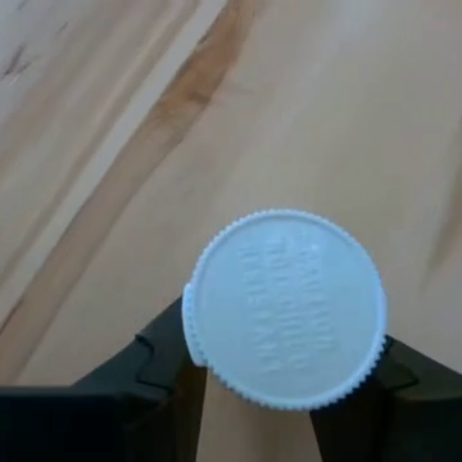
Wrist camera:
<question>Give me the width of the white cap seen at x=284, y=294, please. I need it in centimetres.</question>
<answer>about 2.8 centimetres</answer>
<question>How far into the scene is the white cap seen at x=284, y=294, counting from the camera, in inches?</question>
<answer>about 2.3 inches</answer>
